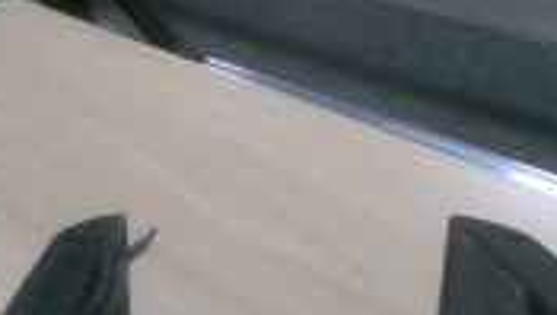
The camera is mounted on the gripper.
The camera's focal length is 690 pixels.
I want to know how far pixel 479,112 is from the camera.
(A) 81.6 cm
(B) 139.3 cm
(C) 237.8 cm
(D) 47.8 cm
(B)
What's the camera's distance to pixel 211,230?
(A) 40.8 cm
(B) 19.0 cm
(A)
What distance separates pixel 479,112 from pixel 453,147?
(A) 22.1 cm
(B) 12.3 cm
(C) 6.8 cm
(B)
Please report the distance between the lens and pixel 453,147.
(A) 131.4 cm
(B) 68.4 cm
(A)
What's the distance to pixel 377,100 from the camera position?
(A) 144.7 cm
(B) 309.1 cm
(A)
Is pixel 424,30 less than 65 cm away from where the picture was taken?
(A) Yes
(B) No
(B)
